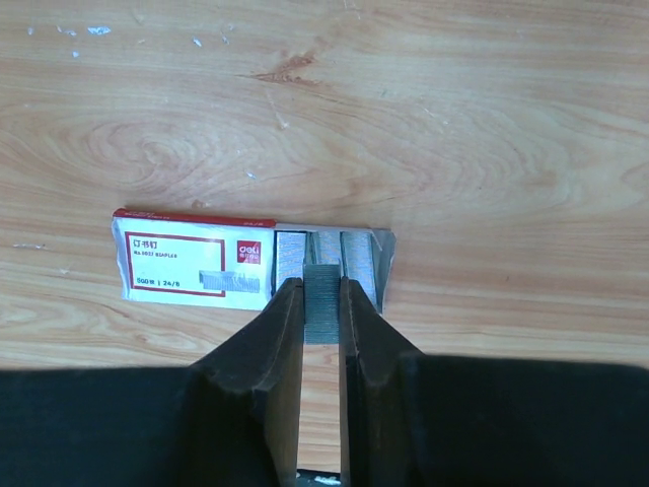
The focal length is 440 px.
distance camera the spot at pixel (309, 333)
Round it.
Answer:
15 cm.
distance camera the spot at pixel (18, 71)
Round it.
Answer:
17 cm.
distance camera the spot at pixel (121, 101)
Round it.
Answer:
17 cm.
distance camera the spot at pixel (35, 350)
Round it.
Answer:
22 cm.
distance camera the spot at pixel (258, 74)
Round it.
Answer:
17 cm.
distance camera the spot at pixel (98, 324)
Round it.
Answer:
21 cm.
